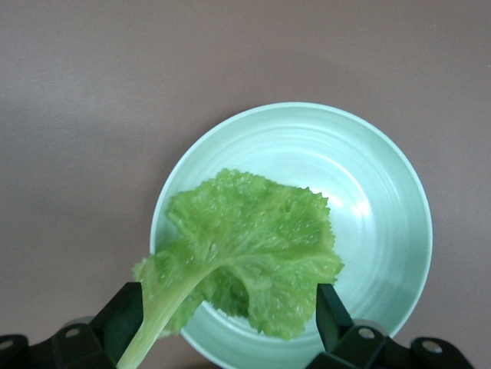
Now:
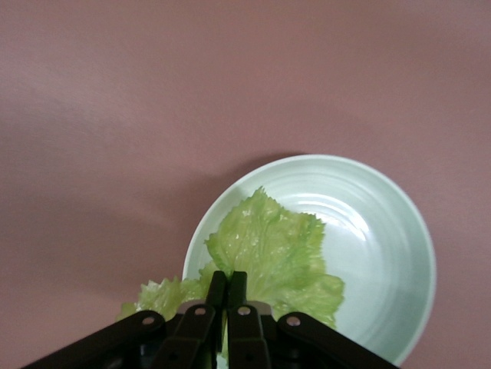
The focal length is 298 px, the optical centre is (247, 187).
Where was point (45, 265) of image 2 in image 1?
[33, 241]
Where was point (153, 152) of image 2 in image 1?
[140, 121]
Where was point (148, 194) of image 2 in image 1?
[136, 165]
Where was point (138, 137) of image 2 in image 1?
[124, 106]
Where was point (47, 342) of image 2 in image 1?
[38, 321]
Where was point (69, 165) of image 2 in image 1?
[54, 136]
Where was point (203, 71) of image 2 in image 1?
[190, 34]
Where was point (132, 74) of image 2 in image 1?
[116, 38]
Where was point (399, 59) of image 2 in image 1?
[401, 14]
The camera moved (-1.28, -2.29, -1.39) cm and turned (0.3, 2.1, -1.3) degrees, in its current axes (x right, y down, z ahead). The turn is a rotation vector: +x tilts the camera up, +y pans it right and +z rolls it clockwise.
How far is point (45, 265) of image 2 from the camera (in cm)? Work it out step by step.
In image 1: (33, 241)
Lens distortion: small
Corrected for the turn = (33, 241) rotated by (-0.3, -2.1, 1.3) degrees = (15, 239)
Parallax in x = 15 - 45 = -30 px
Pixels from centre = 15 - 247 = -232 px
Depth = (focal length * move right - pixels from centre * move ahead) / parallax = (298 * (-1.28) - (-232) * (-1.39)) / (-30) = (-381.44 - 322.48) / (-30) = -703.92 / (-30) = 23.5 cm
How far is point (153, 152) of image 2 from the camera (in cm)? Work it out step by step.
In image 1: (140, 121)
Lens distortion: small
Corrected for the turn = (140, 121) rotated by (-0.3, -2.1, 1.3) degrees = (129, 119)
Parallax in y = 119 - 152 = -33 px
Pixels from centre = 119 - 187 = -68 px
Depth = (focal length * move down - pixels from centre * move ahead) / parallax = (298 * (-2.29) - (-68) * (-1.39)) / (-33) = (-682.42 - 94.52) / (-33) = -776.94 / (-33) = 23.5 cm
